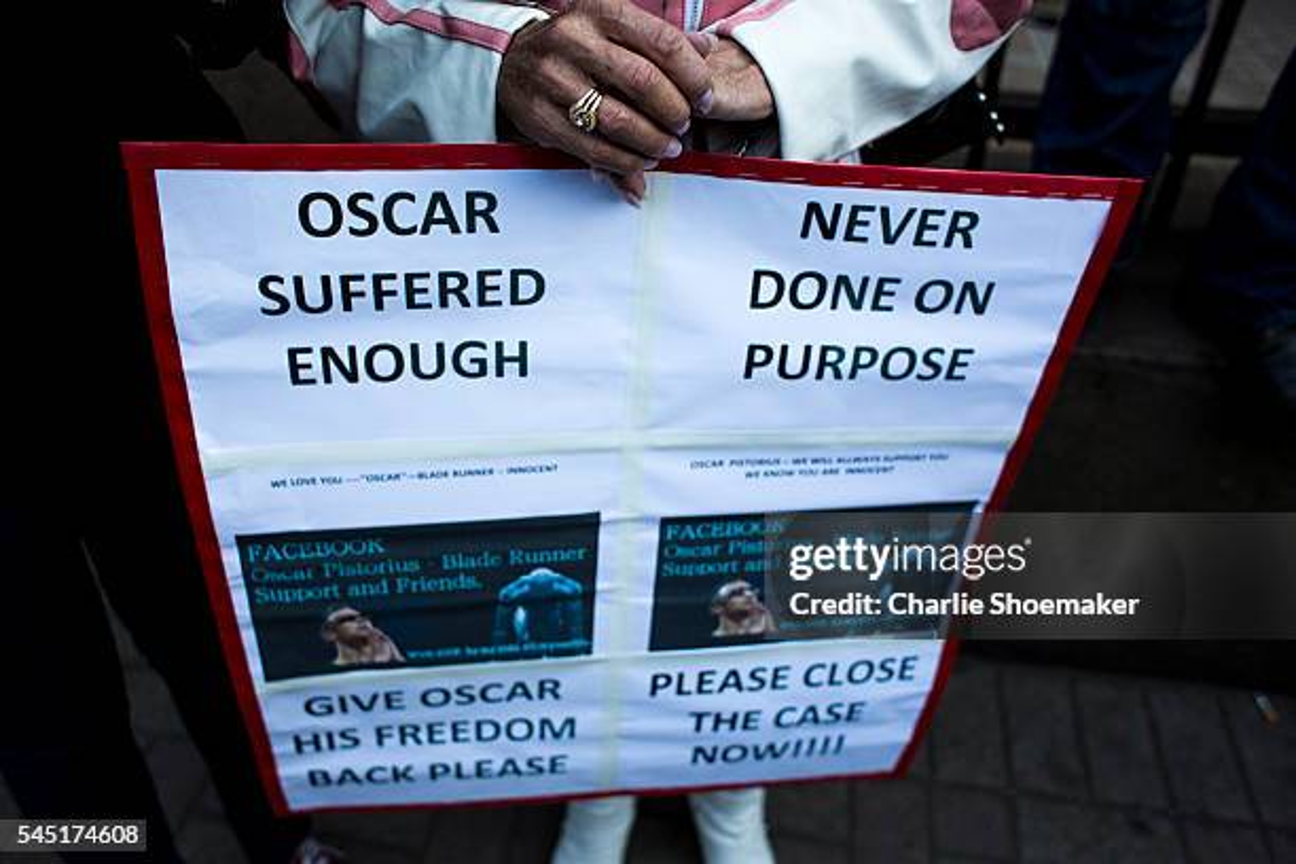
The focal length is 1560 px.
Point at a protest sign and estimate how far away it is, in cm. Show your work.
Location: (585, 450)
Edge pixels: (187, 492), (1051, 390)
Apparent size = sqrt((1051 - 187)^2 + (492 - 390)^2) = 870 px
True size: about 60.2 cm
Depth = focal length * true size / apparent size = 1560 * 60.2 / 870 = 107.9 cm
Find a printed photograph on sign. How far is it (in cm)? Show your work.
Location: (420, 596)
Edge pixels: (250, 604), (594, 583)
Apparent size = sqrt((594 - 250)^2 + (604 - 583)^2) = 345 px
True size: about 25.2 cm
Depth = focal length * true size / apparent size = 1560 * 25.2 / 345 = 113.9 cm
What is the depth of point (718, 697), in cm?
124.8
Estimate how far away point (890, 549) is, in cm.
119.4
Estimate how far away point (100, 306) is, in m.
1.05
